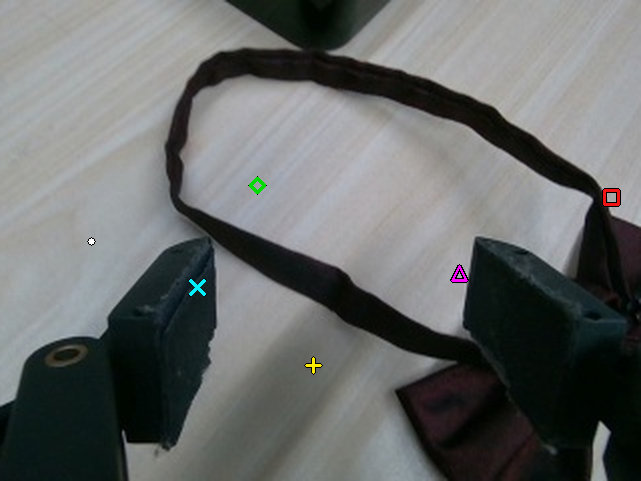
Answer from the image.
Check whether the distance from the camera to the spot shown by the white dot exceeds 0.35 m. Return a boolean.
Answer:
False
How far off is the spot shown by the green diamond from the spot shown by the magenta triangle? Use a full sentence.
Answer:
The spot shown by the magenta triangle and the spot shown by the green diamond sit about 0.082 m from each other.
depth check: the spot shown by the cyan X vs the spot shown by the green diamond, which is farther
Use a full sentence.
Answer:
When the spot shown by the cyan X and the spot shown by the green diamond are compared by camera distance, the farther is the spot shown by the green diamond.
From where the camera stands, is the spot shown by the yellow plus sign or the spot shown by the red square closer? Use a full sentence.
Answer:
Between the spot shown by the yellow plus sign and the spot shown by the red square, the lens is nearest to the spot shown by the yellow plus sign.
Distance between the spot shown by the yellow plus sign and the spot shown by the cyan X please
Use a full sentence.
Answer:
Measured point to point, the spot shown by the yellow plus sign and the spot shown by the cyan X are 0.068 m apart.
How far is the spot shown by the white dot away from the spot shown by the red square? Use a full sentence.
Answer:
The distance separating the spot shown by the white dot and the spot shown by the red square is roughly 0.202 m.
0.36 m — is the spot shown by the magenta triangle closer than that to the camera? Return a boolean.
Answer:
True
